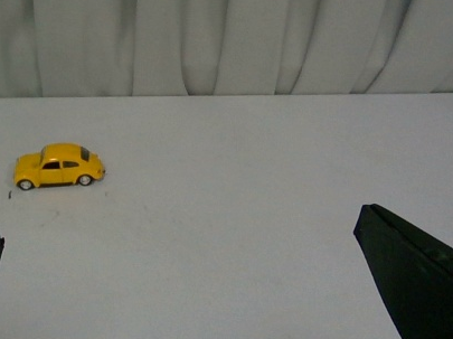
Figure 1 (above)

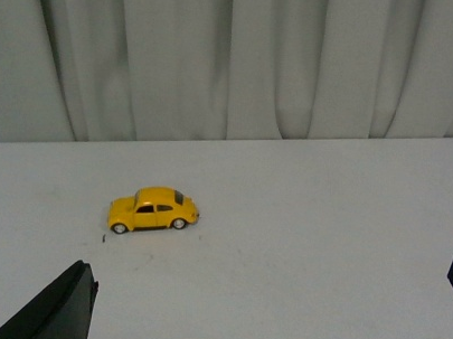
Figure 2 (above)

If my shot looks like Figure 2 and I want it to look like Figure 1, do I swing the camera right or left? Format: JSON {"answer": "right"}
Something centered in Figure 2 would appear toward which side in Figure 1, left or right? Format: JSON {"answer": "left"}
